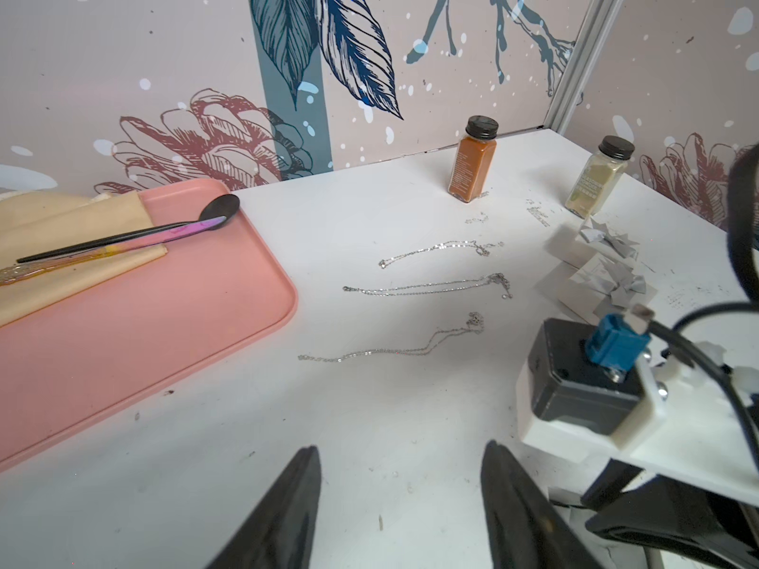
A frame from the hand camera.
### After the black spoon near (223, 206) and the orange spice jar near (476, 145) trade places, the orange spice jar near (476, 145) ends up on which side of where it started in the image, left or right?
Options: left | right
left

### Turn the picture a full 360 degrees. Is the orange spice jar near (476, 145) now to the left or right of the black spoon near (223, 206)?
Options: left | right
right

